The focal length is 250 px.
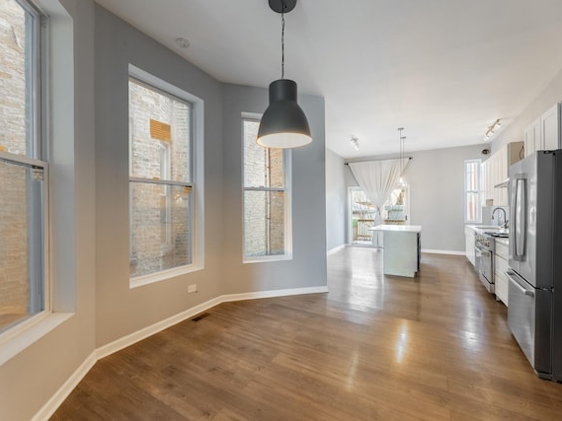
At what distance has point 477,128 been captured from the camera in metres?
5.49

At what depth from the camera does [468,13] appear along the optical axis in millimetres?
2241

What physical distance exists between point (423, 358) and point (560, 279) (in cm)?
118

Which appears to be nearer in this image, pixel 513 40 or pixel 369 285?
pixel 513 40

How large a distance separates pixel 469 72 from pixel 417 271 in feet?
11.9

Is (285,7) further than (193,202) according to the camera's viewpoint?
No

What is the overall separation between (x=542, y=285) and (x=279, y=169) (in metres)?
3.05

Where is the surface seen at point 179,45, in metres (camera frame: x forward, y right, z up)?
(2.68, -1.10, 1.78)

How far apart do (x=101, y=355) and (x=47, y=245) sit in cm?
109

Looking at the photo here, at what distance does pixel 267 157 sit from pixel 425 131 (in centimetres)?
398

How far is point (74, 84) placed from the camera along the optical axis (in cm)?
181

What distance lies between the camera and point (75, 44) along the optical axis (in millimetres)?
1836

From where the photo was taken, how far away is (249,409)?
64.0 inches

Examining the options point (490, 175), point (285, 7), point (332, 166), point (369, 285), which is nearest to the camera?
point (285, 7)

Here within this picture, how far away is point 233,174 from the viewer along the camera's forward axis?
3.50 meters

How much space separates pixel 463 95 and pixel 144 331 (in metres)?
5.22

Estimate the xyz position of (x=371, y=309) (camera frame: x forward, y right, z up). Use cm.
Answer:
(331, 117, -128)

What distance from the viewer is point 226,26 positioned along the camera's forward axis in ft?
7.79

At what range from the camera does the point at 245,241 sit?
3.66m

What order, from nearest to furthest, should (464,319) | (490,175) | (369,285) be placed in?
1. (464,319)
2. (369,285)
3. (490,175)

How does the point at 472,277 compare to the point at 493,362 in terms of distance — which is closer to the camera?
the point at 493,362

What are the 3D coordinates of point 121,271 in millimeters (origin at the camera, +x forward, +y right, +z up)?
(2298, -1492, -572)

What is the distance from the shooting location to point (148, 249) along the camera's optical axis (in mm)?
2679
